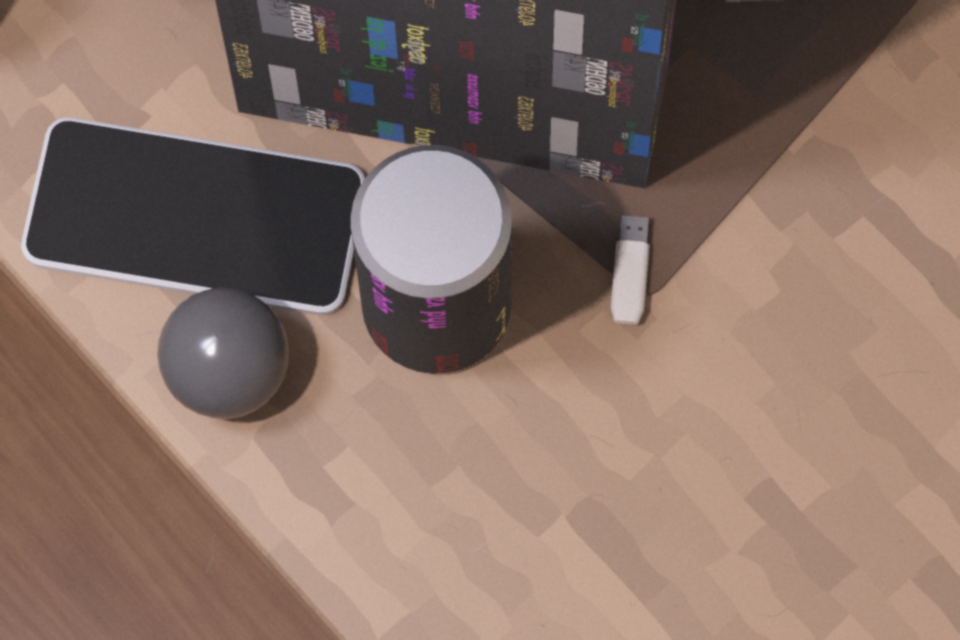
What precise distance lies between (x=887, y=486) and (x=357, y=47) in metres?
0.300

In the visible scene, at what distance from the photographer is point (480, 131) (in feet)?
5.211

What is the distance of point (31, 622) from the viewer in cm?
248.6

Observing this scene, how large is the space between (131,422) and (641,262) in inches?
38.66

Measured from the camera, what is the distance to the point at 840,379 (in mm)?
1594

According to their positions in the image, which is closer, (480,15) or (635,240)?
(480,15)

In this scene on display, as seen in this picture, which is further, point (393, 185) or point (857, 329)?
point (857, 329)

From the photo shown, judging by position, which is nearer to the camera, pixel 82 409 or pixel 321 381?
pixel 321 381

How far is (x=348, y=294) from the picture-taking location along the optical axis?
1.607 meters

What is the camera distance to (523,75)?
1.512 metres

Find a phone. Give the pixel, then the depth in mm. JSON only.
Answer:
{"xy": [192, 215], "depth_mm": 1610}

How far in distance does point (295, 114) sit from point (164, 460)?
0.932 meters

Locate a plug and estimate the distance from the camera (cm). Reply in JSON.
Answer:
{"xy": [630, 270], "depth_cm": 159.9}

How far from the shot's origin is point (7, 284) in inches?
100.62

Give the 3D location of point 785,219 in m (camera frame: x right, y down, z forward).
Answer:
(0.136, -0.045, 1.616)

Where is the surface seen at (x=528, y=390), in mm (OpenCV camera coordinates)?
(21, 31, 1594)

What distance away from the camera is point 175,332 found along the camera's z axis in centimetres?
155.1

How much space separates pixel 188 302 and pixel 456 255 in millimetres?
139

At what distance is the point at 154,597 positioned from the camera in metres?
2.490
